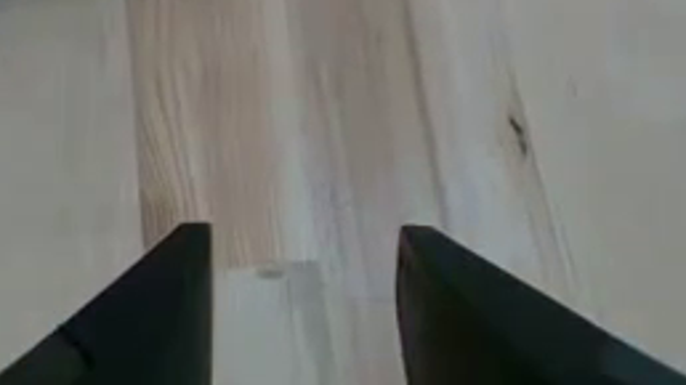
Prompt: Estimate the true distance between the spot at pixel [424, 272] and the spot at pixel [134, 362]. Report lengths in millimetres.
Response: 34 mm

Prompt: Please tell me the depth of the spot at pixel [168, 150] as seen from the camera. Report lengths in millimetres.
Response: 220 mm

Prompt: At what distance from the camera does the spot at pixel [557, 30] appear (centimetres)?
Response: 25.0 cm

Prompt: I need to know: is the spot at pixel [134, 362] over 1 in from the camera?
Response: yes

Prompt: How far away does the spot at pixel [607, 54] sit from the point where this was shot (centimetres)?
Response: 25.1 cm

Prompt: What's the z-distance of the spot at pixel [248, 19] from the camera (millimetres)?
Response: 233 mm

